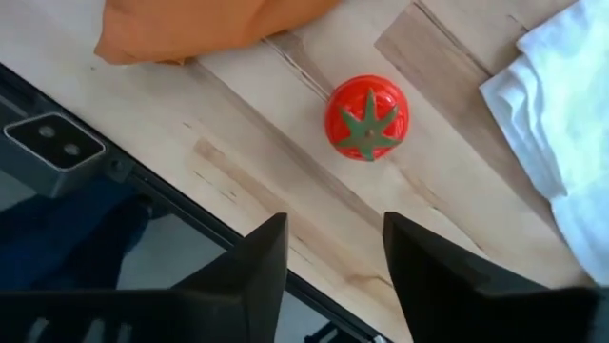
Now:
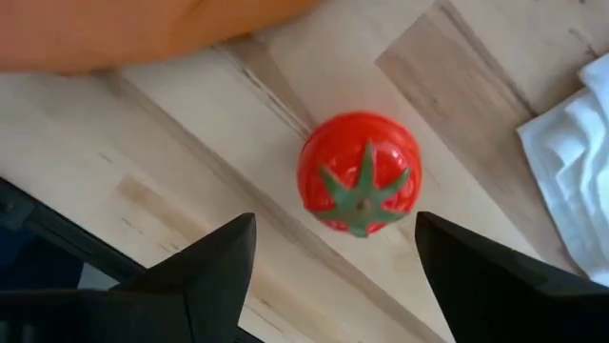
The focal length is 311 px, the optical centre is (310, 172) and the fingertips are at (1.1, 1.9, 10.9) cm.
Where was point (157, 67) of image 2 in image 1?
[225, 56]
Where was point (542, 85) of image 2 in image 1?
[493, 54]
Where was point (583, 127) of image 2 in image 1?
[522, 80]
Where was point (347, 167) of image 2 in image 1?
[357, 108]
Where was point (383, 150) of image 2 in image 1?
[381, 96]
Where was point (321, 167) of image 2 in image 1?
[340, 108]
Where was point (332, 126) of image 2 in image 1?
[346, 84]
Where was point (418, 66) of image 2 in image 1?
[403, 46]
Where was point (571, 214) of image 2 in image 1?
[529, 152]
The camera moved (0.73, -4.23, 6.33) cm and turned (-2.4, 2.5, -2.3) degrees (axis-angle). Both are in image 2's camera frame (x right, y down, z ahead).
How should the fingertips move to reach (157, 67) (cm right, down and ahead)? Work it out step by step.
Same point in image 1: (225, 56)
Lens distortion: small
Corrected for the turn = (225, 56) rotated by (2.4, -2.5, 2.3) degrees = (214, 36)
Shift in x = 214 - 157 = 57 px
Pixels from centre = 214 - 310 = -96 px
Depth = (focal length · move right - pixels from centre · move ahead) / shift = (311 · 0.73 - (-96) · 6.33) / 57 = (227.03 - (-607.68)) / 57 = 834.71 / 57 = 14.6 cm
Right of the camera = (x - centre x) · depth / focal length = (157 - 310) · 14.6 / 311 = -7.2 cm
Down from the camera = (y - centre y) · depth / focal length = (67 - 172) · 14.6 / 311 = -4.9 cm
From the fingertips = (right, down, depth) - fingertips = (-7.2, -4.9, 14.6) - (1.1, 1.9, 10.9) = (-8.3, -6.8, 3.7) cm
Between the fingers? no
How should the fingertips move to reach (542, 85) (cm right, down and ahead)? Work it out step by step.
Same point in image 1: (493, 54)
Lens distortion: small
Corrected for the turn = (493, 54) rotated by (2.4, -2.5, 2.3) degrees = (483, 49)
Shift in x = 483 - 542 = -59 px
Pixels from centre = 483 - 310 = 173 px
Depth = (focal length · move right - pixels from centre · move ahead) / shift = (311 · 0.73 - 173 · 6.33) / (-59) = (227.03 - 1095.09) / (-59) = -868.06 / (-59) = 14.7 cm
Right of the camera ≈ 11.1 cm
Down from the camera ≈ -4.2 cm
From the fingertips = (right, down, depth) - fingertips = (11.1, -4.2, 14.7) - (1.1, 1.9, 10.9) = (10.0, -6.1, 3.8) cm
Between the fingers? no
